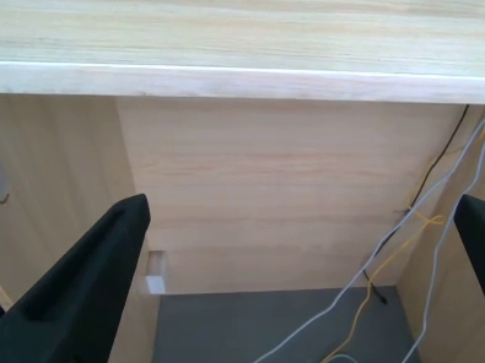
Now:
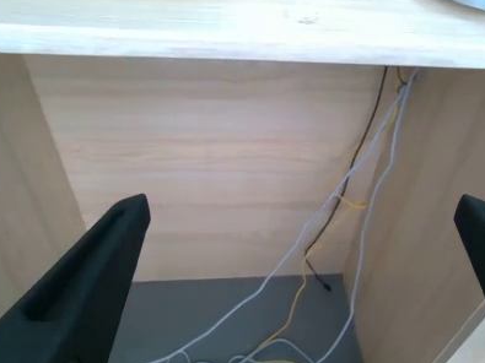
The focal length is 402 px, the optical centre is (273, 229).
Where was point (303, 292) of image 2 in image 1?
[366, 306]
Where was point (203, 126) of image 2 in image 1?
[283, 140]
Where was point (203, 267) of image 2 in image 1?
[259, 280]
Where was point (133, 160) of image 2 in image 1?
[206, 174]
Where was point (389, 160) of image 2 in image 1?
[470, 174]
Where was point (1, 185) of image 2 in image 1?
[98, 207]
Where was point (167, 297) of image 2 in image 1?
[223, 311]
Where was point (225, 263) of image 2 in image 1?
[282, 275]
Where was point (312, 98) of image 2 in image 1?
[399, 112]
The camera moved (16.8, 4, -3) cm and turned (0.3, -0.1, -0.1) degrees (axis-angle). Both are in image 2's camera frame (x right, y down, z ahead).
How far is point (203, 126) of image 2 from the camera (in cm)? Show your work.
In image 1: (283, 140)
Lens distortion: small
Corrected for the turn = (283, 140) rotated by (-0.3, 0.1, 0.1) degrees = (284, 142)
Shift in x = 284 - 203 = 81 px
Pixels from centre = 284 - 273 = 11 px
Depth = (focal length * move right - pixels from centre * move ahead) / shift = (402 * 16.8 - 11 * (-3)) / 81 = (6753.6 - (-33)) / 81 = 6786.6 / 81 = 83.8 cm
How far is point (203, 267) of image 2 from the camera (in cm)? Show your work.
In image 1: (259, 280)
Lens distortion: small
Corrected for the turn = (259, 280) rotated by (-0.3, 0.1, 0.1) degrees = (260, 282)
Shift in x = 260 - 203 = 57 px
Pixels from centre = 260 - 273 = -13 px
Depth = (focal length * move right - pixels from centre * move ahead) / shift = (402 * 16.8 - (-13) * (-3)) / 57 = (6753.6 - 39) / 57 = 6714.6 / 57 = 117.8 cm
